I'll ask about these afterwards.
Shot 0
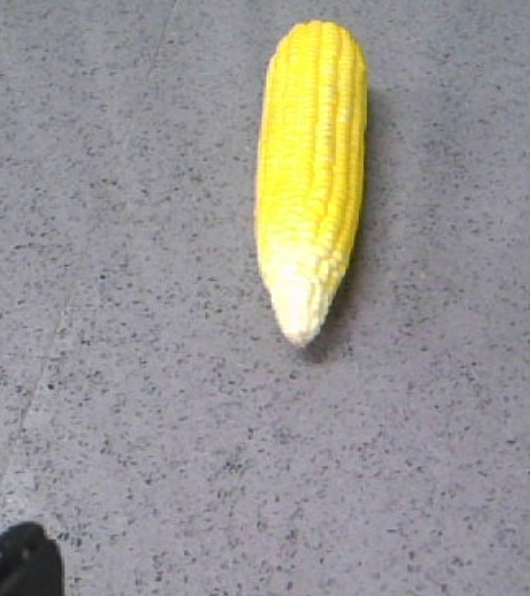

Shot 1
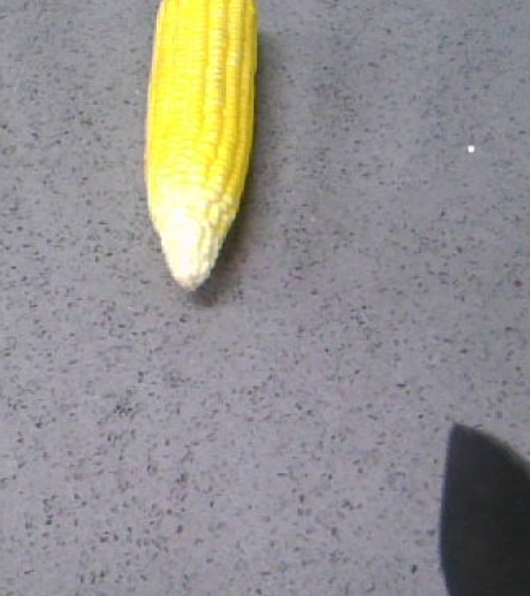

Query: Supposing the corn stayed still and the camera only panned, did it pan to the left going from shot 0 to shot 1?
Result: No.
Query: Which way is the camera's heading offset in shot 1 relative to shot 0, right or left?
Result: Right.
